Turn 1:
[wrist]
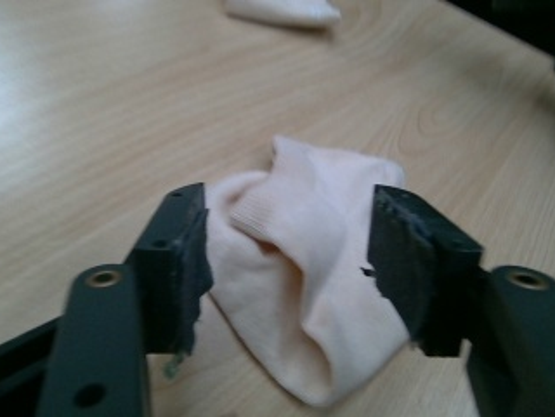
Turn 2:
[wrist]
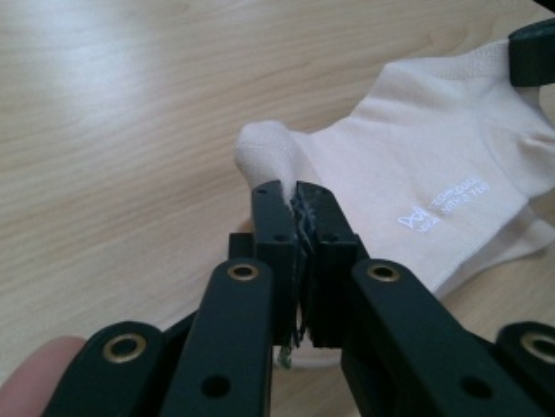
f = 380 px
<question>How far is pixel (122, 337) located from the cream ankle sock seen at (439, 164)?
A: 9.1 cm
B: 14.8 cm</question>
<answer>B</answer>
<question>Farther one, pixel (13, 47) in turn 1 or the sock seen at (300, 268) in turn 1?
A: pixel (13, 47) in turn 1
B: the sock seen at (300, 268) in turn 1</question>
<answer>A</answer>
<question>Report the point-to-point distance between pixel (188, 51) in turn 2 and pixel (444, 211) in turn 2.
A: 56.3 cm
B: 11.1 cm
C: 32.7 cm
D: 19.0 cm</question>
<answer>D</answer>
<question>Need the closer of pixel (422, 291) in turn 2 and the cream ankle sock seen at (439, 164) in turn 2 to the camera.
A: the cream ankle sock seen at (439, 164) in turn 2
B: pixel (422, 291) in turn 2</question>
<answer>B</answer>
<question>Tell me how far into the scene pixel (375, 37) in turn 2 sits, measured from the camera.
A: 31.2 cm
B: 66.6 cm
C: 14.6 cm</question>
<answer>A</answer>
